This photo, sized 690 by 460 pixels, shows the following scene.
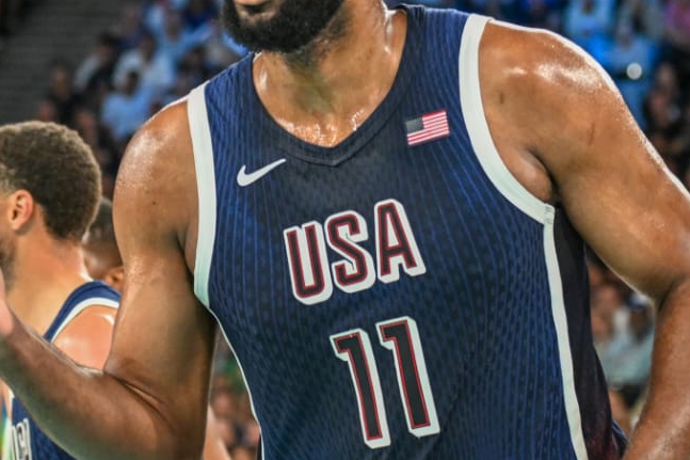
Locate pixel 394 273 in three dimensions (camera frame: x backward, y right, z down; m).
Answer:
(-3.84, 0.09, 0.08)

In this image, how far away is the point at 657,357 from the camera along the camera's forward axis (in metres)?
3.76

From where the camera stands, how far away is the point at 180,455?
13.5 ft

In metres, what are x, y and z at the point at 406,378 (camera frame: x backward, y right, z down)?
(-3.84, 0.11, 0.26)

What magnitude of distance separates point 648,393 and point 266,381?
72 cm

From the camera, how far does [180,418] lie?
4.11m

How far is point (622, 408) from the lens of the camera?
43.7 feet

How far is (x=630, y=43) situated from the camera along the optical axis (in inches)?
749

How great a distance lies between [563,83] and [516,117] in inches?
4.2

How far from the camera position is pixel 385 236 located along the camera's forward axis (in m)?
3.87

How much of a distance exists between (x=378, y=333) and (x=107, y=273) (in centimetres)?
354

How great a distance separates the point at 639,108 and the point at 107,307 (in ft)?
42.8

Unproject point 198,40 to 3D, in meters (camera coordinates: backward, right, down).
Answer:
(-20.12, -1.38, -1.79)

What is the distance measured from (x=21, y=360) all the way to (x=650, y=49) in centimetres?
1576

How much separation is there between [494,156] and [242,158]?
1.64 feet

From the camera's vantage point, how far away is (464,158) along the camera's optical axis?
12.7 ft

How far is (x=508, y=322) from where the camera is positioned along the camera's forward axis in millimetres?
3839

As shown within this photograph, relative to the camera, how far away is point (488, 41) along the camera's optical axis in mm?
3990
